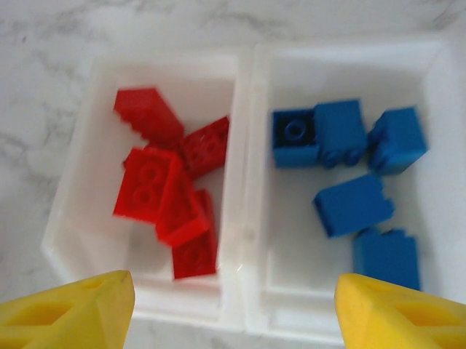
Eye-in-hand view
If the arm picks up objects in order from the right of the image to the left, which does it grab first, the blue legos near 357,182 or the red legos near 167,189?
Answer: The blue legos.
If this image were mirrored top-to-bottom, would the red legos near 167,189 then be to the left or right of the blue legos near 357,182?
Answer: Left.
